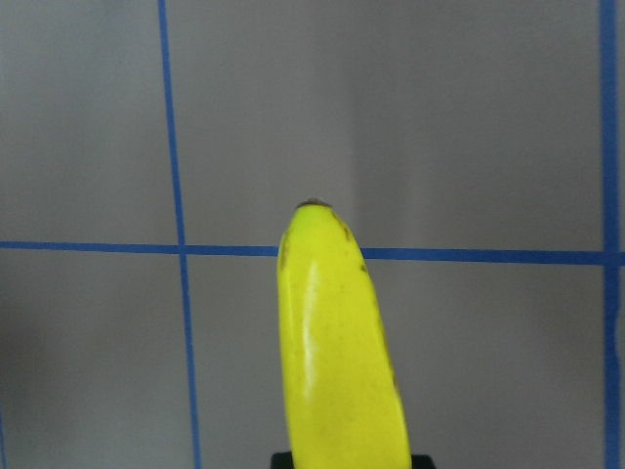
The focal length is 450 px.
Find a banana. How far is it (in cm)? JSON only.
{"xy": [346, 420], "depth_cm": 13.7}
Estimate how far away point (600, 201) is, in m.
0.316
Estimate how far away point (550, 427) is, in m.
0.344
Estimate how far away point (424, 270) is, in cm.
37.6
